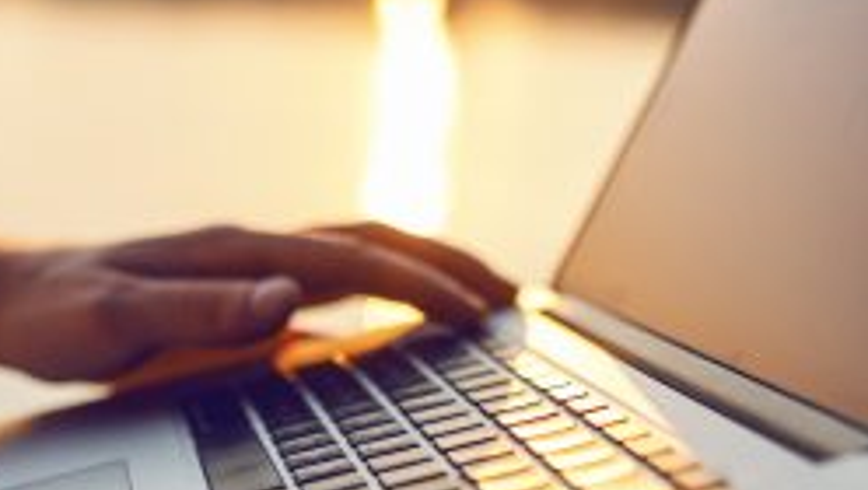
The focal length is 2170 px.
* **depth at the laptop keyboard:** 53 cm
